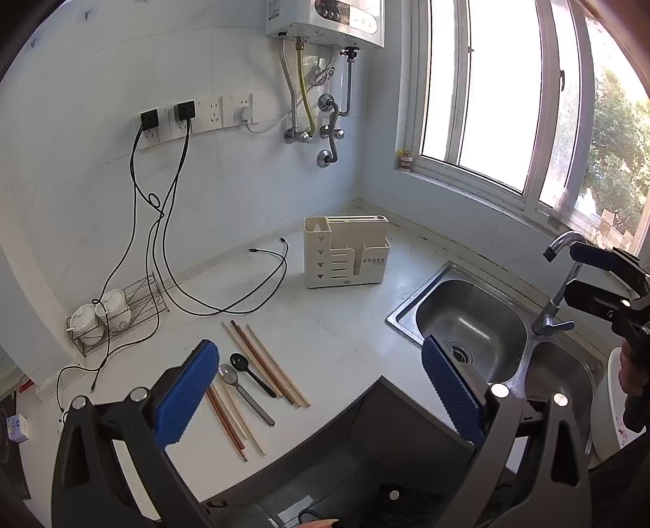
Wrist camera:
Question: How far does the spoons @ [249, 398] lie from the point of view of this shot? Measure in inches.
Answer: 16in

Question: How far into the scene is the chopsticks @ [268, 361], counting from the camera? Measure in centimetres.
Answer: 48cm

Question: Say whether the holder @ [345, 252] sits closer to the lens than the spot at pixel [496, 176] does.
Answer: yes

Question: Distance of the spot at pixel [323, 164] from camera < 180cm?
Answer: yes

